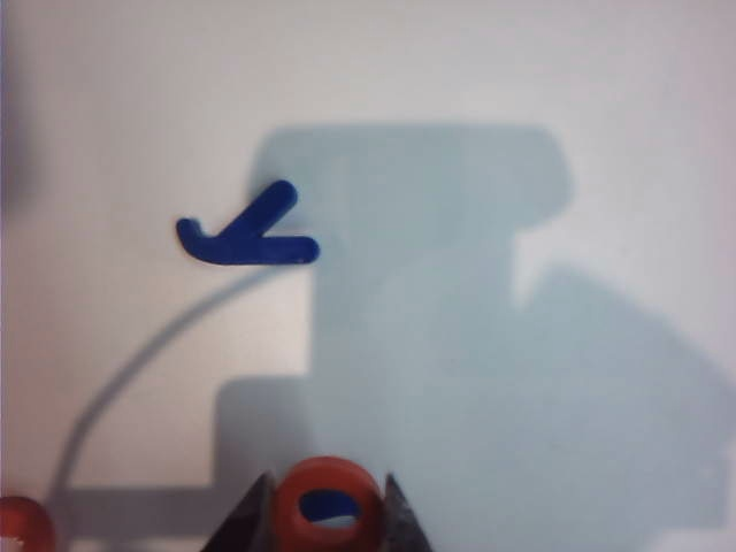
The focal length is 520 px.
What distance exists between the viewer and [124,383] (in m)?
0.139

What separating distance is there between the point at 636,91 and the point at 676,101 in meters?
0.011

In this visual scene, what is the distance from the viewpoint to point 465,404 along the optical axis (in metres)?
0.141

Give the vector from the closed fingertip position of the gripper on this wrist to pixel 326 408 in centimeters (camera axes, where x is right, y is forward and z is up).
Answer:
(-0.4, 4.4, 0.1)

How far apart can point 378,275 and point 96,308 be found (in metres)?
0.075

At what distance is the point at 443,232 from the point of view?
0.456 ft

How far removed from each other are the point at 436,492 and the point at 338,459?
0.165ft

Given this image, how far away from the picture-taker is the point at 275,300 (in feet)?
0.455

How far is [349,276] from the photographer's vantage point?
0.139m

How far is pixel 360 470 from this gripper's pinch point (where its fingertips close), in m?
0.009

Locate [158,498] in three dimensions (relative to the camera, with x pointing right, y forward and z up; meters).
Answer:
(-0.058, 0.140, -0.060)

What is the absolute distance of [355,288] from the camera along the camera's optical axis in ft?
0.456

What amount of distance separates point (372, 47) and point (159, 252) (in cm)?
7.7

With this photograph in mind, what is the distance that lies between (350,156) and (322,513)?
94mm

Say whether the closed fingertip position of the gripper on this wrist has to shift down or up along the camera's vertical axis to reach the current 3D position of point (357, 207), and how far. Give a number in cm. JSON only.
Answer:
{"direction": "up", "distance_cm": 5.5}

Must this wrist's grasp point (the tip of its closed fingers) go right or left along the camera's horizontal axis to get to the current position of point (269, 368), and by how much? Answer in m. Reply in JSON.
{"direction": "left", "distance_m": 0.019}

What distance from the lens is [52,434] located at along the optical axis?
0.456ft

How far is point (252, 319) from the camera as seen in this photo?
0.139 metres

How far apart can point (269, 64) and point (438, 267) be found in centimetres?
6.9

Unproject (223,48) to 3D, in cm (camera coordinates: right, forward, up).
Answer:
(-3.9, 13.5, 5.8)

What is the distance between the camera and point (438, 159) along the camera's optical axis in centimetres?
13.8

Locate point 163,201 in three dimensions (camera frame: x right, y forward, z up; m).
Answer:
(-0.055, 0.137, 0.019)
